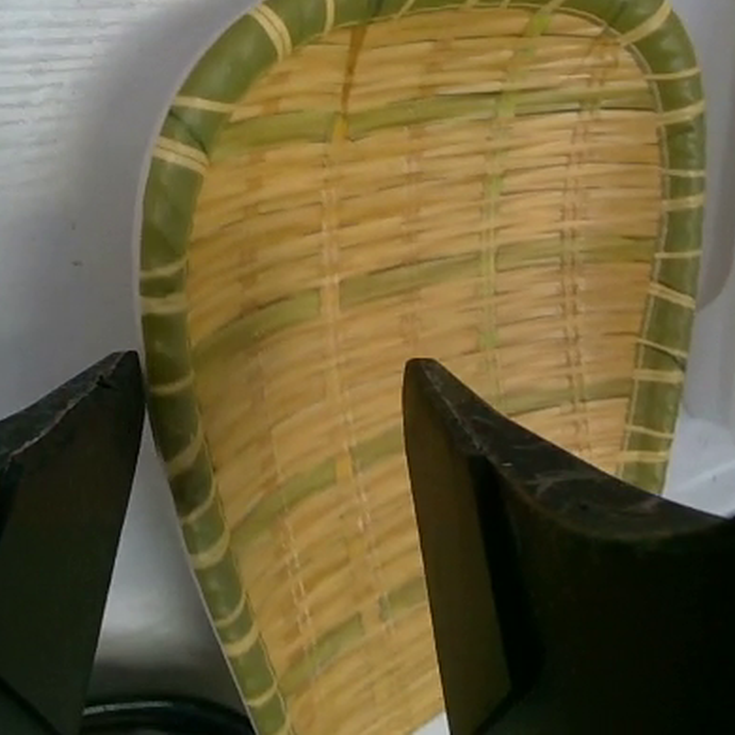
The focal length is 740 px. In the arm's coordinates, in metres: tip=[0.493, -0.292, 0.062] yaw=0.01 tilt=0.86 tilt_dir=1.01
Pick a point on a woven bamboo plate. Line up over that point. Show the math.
Woven bamboo plate: pixel (462, 208)
Where the gripper would land: (235, 355)
Offset right in the image ~ 0.069 m
Offset up in the image ~ 0.029 m
Image right, in the arm's axes = (cos(yaw), sin(yaw)) = (cos(0.01), sin(0.01)) = (1.000, 0.010)
Image up, in the arm's axes = (-sin(yaw), cos(yaw)) = (-0.010, 1.000)
Move = offset right * image right + offset up * image up = 0.069 * (1.000, 0.010) + 0.029 * (-0.010, 1.000) = (0.069, 0.030) m
Goal = tip + move = (0.493, -0.292) + (0.069, 0.030) = (0.562, -0.262) m
Distance to move = sqrt(0.069**2 + 0.030**2) = 0.075 m
Lined up already (within 0.02 m)? 0.075 >= 0.02, so no
